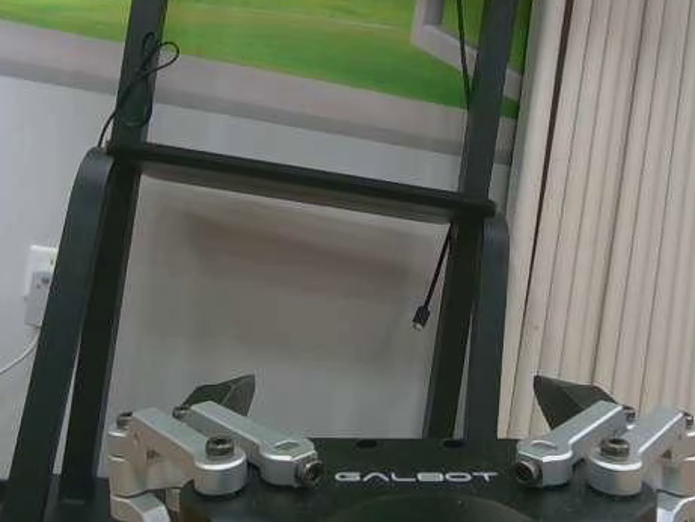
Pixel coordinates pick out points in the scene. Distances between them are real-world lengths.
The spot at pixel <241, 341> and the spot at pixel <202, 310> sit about 0.084 m from each other.
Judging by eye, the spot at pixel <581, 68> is 0.927 m from the camera.
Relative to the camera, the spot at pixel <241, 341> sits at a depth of 0.999 m.
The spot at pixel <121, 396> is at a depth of 0.974 m.
